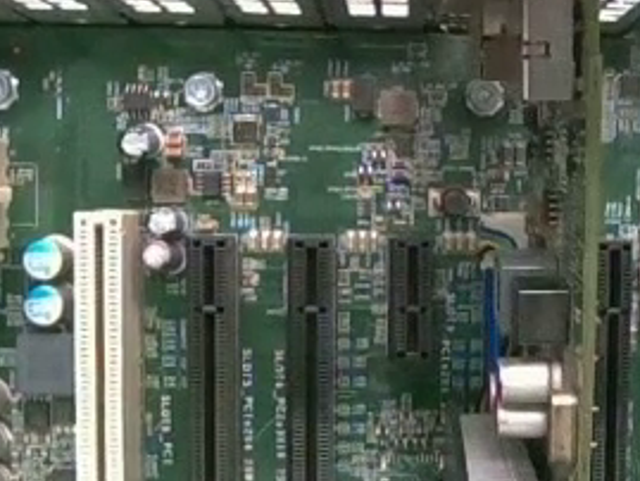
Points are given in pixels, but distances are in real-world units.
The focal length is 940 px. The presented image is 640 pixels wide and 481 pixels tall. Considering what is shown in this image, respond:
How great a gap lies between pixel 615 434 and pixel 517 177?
0.189 ft

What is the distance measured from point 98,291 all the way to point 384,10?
77mm

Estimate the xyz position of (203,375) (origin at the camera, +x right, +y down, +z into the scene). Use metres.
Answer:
(-0.024, 0.028, 0.199)

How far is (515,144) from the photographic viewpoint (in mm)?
194

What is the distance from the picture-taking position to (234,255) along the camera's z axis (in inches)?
7.76

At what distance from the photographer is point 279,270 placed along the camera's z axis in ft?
0.651

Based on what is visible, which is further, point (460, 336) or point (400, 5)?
point (460, 336)

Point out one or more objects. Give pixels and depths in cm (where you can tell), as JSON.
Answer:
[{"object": "green motherboard", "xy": [284, 141], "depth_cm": 19.8}, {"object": "gpu", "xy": [522, 379]}]

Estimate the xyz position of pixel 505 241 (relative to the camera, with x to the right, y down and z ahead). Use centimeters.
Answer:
(3.9, 0.0, 19.4)

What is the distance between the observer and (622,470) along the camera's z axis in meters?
0.191

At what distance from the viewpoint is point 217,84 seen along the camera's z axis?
0.197 metres

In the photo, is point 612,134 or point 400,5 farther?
point 612,134

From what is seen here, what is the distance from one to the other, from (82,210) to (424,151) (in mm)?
72

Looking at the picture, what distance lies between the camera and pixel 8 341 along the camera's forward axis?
0.204m

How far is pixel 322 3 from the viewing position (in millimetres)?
171

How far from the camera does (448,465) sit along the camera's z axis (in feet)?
0.647

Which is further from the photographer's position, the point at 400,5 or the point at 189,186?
the point at 189,186
